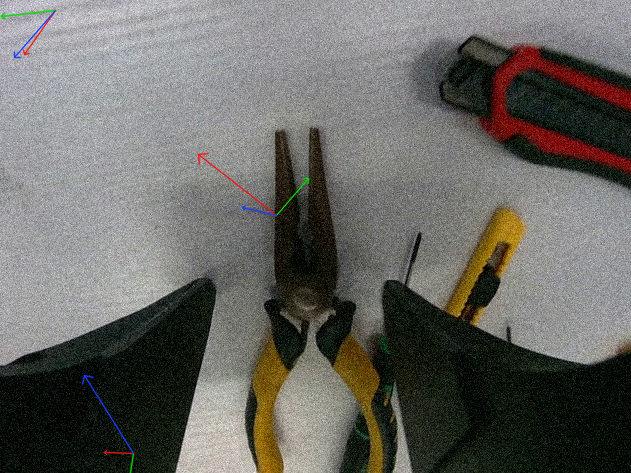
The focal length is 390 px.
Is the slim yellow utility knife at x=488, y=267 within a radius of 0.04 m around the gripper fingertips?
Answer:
no
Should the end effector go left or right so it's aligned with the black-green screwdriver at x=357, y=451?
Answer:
right
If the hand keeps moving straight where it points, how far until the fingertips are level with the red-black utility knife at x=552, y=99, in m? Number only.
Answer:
0.023
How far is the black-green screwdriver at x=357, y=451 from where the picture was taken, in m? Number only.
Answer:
0.178
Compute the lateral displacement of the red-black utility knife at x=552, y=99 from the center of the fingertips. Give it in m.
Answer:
right 0.077
